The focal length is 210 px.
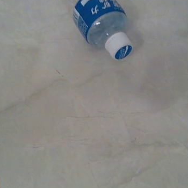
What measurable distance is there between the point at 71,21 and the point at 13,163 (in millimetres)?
236

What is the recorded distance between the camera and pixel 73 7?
0.307 metres

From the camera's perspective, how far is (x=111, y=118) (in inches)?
10.89

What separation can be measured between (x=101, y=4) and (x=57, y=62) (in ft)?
0.372

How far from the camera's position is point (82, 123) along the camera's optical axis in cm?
28.6

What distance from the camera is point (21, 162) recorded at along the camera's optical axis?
0.958 ft

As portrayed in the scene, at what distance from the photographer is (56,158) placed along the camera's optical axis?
0.919 ft

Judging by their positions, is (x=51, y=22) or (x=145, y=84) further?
(x=51, y=22)

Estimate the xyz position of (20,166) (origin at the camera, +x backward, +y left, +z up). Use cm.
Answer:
(-29.0, 10.1, -10.0)

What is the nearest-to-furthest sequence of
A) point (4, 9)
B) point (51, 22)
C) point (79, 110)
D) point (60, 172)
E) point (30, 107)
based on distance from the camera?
point (60, 172), point (79, 110), point (30, 107), point (51, 22), point (4, 9)

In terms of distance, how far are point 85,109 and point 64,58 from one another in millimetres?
92

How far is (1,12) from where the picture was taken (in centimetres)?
40.7

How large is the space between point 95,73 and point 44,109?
0.091 m

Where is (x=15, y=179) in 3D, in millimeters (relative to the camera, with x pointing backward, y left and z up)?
(-286, 106, -116)

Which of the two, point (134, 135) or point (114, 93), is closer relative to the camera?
point (134, 135)

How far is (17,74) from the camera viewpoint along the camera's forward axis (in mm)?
345

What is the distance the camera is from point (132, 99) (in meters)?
0.277

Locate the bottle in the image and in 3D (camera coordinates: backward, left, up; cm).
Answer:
[96,15], at (-26.2, -0.3, 9.7)
